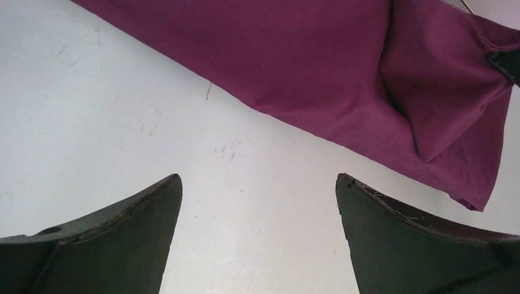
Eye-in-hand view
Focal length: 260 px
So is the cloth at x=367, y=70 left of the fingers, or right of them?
right
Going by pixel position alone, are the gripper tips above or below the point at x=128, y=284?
above
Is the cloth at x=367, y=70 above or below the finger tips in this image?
above
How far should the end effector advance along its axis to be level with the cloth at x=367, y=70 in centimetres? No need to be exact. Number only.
18
